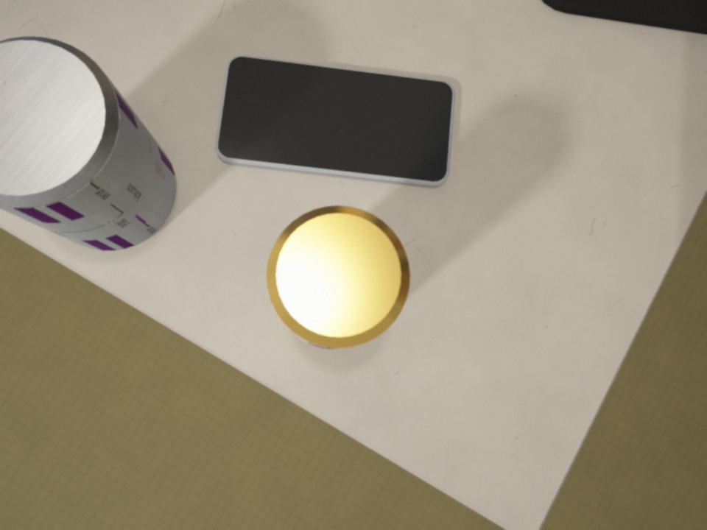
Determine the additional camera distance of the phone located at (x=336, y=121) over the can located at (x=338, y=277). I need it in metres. 0.140 meters
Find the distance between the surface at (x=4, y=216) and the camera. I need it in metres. 0.338 meters
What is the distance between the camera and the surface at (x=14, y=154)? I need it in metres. 0.233 meters
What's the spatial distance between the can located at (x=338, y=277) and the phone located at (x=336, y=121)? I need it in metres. 0.167 meters
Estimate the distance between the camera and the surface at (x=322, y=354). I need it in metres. 0.338 meters
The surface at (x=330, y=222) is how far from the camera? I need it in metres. 0.213 meters
